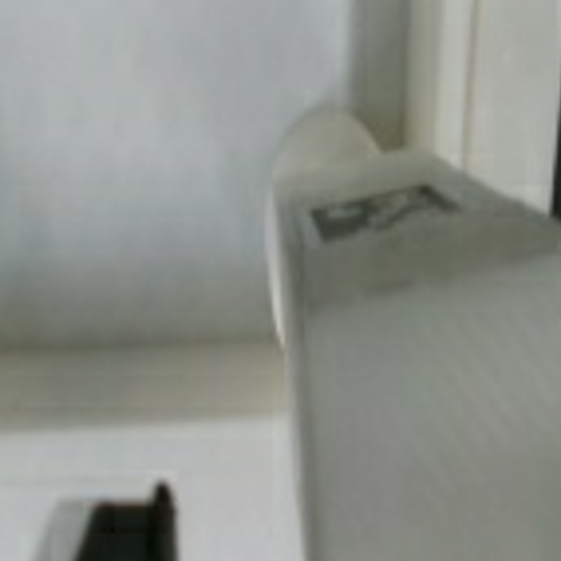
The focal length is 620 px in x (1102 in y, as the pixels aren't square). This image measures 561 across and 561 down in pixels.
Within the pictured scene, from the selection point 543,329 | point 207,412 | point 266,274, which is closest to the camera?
point 543,329

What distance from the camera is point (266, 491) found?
147 millimetres

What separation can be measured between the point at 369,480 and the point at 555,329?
0.86 inches

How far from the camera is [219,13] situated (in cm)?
15.0

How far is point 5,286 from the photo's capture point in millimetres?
159

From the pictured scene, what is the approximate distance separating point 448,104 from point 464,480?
2.97 inches

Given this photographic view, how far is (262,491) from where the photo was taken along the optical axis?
14.7 centimetres

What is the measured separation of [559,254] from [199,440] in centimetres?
9.6

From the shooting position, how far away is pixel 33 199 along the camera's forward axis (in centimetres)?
15.6

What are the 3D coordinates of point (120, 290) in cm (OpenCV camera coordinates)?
(-4.0, 0.1, 16.1)

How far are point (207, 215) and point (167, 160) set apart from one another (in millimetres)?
12

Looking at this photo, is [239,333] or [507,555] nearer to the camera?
[507,555]

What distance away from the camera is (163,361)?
159 mm

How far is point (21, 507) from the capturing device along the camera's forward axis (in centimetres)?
14.3

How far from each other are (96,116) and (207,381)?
0.044 meters

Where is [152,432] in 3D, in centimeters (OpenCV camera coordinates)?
(-2.8, 1.9, 14.2)

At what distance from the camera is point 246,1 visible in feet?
0.492

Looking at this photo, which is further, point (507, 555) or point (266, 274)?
point (266, 274)

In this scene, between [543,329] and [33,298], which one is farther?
[33,298]

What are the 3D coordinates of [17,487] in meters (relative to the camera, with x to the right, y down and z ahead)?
(-0.056, 0.025, 0.142)

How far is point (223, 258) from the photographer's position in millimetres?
162

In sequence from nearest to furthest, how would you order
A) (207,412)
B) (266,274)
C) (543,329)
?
(543,329)
(207,412)
(266,274)
